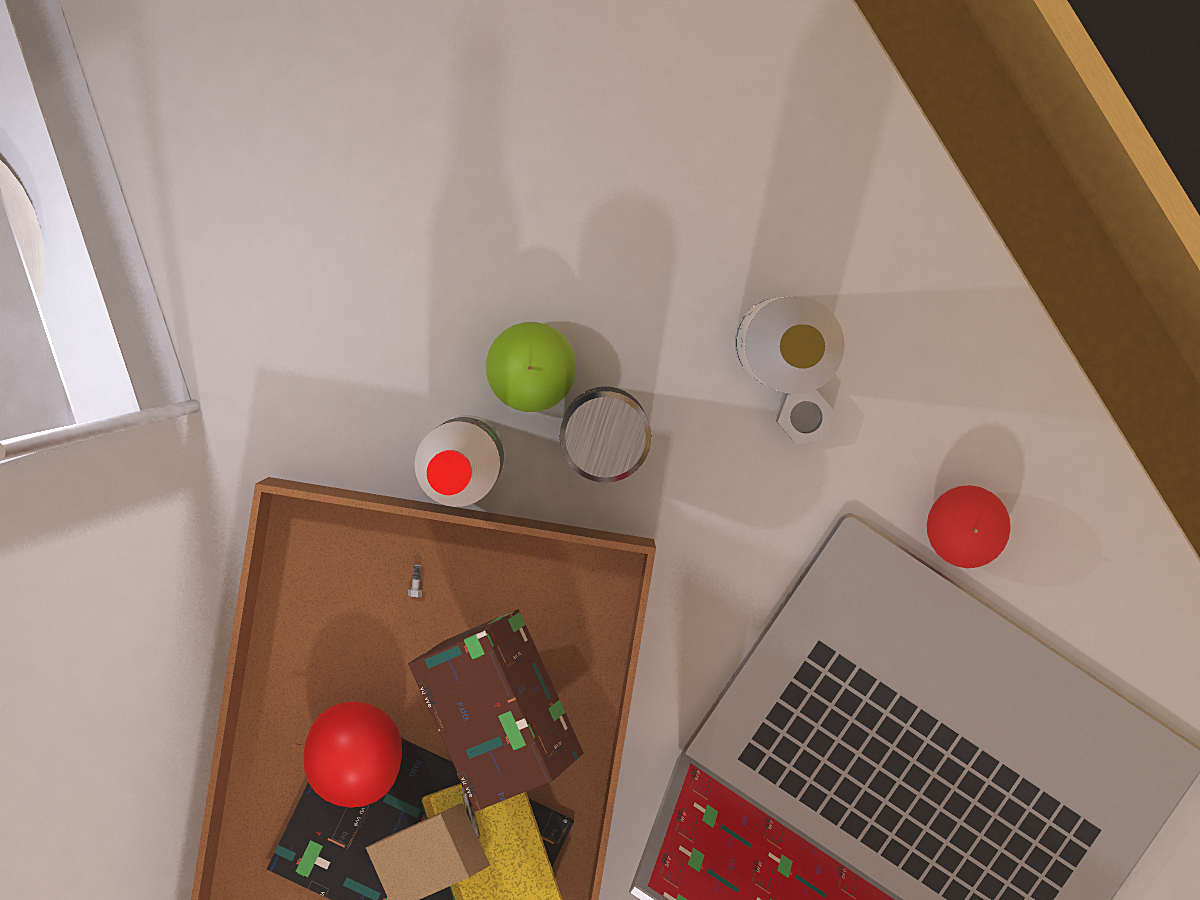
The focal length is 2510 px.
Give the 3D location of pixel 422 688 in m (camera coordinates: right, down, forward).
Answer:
(-0.129, 0.173, 1.819)

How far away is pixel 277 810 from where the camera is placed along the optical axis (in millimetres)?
1937

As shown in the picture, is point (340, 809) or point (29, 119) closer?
point (29, 119)

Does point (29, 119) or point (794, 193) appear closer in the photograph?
point (29, 119)

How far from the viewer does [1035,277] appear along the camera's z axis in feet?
7.996

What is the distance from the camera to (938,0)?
6.839ft

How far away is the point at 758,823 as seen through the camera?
1.900 m

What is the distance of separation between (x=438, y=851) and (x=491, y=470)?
0.289 m

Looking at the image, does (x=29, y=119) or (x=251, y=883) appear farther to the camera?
(x=251, y=883)

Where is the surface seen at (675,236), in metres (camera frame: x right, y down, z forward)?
(0.058, -0.163, 1.916)

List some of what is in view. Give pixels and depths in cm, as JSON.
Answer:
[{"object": "bottle", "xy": [790, 344], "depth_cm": 169.9}]

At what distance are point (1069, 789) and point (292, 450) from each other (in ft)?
2.137

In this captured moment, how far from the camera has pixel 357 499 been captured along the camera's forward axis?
1857 mm

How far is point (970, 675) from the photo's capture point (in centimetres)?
192.2

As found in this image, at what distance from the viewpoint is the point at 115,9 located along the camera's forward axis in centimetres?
190.7

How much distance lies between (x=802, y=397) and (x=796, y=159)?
0.598ft

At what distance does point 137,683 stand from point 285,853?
174 millimetres

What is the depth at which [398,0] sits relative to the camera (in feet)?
6.254
